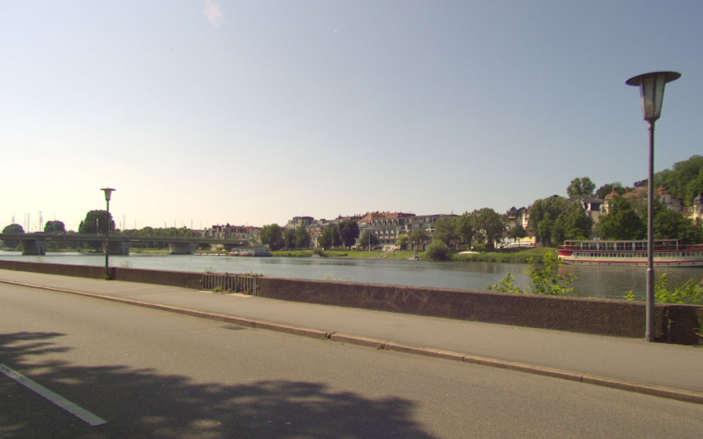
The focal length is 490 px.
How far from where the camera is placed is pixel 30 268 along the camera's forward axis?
28.7 m

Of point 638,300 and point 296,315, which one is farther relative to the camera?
point 296,315

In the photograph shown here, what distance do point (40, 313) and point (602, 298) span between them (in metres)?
12.2

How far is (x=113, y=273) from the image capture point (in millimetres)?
21179

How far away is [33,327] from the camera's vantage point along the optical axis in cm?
917

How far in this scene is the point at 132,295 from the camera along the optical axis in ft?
50.9

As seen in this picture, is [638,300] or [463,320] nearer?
[638,300]

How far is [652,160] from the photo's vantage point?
7878mm

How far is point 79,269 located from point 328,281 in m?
15.7

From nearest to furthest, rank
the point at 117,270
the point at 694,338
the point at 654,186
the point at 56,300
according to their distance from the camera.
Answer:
1. the point at 694,338
2. the point at 654,186
3. the point at 56,300
4. the point at 117,270

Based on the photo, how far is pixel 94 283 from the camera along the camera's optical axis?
20647 mm

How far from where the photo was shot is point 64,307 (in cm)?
1279

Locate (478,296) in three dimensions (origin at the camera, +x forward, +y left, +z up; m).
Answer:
(9.88, -2.55, -1.51)

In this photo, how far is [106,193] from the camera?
2158 centimetres

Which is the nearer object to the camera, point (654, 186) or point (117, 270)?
point (654, 186)

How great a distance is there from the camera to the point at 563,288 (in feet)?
33.4

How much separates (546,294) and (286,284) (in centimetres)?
706

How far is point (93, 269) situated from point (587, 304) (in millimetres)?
21358

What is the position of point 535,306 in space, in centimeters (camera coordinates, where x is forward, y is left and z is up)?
(916, -343, -159)

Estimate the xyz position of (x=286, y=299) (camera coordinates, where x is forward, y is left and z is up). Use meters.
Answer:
(13.69, 1.83, -2.18)

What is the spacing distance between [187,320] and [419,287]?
17.2 ft

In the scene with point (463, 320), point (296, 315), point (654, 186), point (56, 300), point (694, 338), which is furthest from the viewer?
point (56, 300)

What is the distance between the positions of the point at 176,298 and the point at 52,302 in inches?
136
